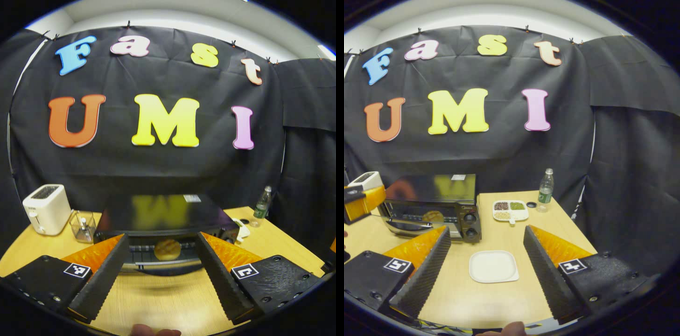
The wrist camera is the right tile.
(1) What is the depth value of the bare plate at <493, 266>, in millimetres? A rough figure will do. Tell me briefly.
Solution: 352 millimetres or so.
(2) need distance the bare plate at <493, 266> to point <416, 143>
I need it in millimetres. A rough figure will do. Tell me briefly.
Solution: roughly 815 millimetres
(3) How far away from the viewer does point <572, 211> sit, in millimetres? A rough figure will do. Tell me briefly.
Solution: 1137 millimetres from the camera.
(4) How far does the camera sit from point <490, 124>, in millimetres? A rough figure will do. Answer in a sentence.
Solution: I'd estimate 833 millimetres.
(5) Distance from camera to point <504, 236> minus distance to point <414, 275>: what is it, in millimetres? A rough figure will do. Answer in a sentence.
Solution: It's 437 millimetres farther away.
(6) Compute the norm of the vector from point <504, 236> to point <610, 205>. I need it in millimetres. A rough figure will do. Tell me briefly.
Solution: About 749 millimetres, straight-line.
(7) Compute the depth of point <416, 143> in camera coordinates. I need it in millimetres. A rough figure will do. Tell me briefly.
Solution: Roughly 741 millimetres.
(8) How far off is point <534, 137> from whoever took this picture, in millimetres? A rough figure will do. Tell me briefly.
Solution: Looks like 895 millimetres.
